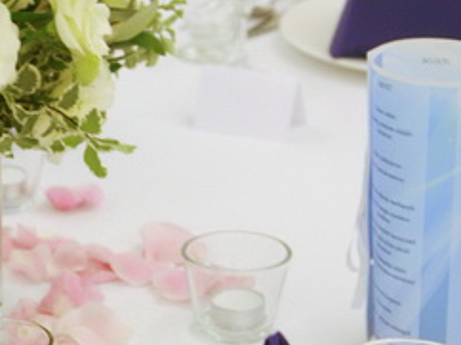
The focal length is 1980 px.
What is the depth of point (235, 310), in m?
1.59
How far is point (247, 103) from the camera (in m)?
1.99
